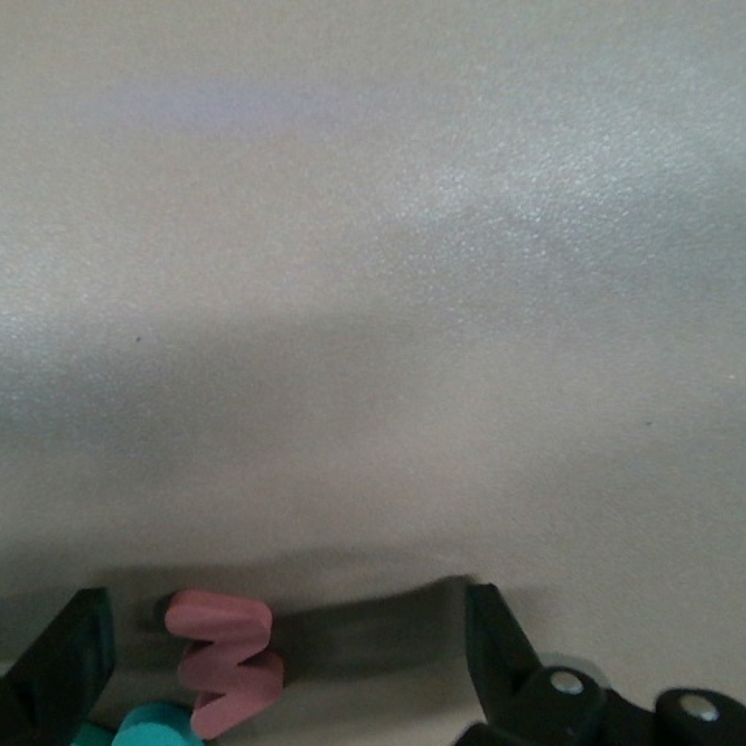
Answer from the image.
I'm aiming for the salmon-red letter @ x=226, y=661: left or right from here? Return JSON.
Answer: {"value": "left"}
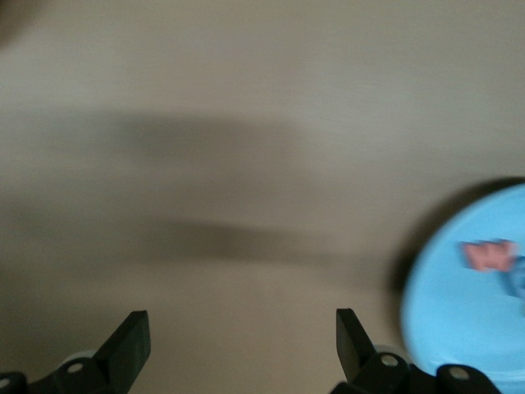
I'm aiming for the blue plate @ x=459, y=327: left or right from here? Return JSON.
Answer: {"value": "right"}
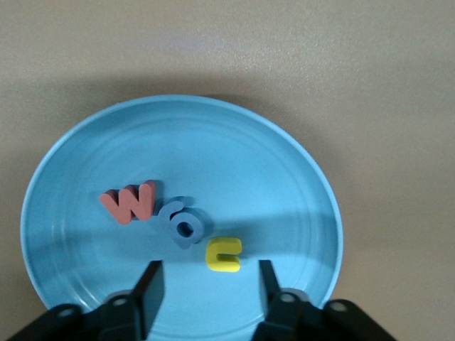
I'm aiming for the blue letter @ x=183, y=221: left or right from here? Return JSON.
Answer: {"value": "left"}
